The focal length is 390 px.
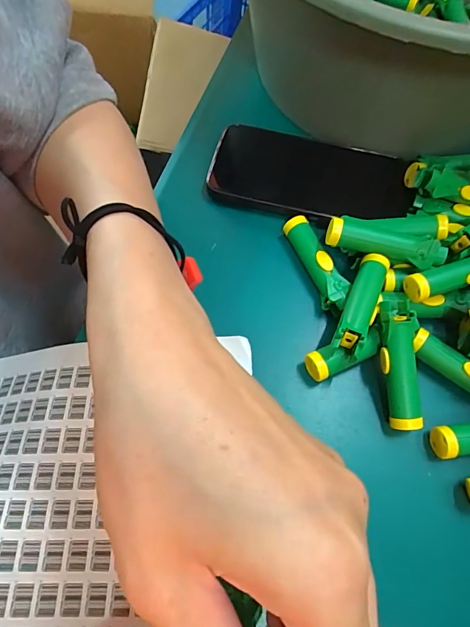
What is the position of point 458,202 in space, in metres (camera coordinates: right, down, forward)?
(0.175, -0.086, 0.307)

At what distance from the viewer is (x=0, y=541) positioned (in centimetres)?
21.9

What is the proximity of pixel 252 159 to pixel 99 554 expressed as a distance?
31.0 cm

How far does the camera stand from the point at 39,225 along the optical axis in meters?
0.288

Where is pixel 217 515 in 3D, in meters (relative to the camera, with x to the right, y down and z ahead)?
(-0.004, 0.049, 0.096)

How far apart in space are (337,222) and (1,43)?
0.216m

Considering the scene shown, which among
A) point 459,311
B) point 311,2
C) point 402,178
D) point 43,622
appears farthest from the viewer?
point 402,178

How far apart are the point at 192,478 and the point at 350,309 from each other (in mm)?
183

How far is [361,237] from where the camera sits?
27.6 cm

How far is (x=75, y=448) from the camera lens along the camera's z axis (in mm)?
238

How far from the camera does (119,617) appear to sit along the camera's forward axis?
20.3 cm

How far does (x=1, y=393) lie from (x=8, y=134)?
0.563 feet

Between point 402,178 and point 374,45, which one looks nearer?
point 374,45

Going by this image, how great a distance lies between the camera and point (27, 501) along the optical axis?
226 millimetres

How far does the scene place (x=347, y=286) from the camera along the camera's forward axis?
0.280 meters

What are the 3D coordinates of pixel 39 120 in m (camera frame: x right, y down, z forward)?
(-0.101, -0.099, 0.203)

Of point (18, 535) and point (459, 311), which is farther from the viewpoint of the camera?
point (459, 311)

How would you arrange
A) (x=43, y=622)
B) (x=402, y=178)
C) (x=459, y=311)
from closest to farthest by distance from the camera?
(x=43, y=622)
(x=459, y=311)
(x=402, y=178)

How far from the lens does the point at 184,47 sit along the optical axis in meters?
0.738

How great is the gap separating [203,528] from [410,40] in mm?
256

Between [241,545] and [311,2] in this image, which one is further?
[311,2]

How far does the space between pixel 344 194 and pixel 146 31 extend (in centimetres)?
67.0

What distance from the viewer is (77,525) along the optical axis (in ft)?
0.725
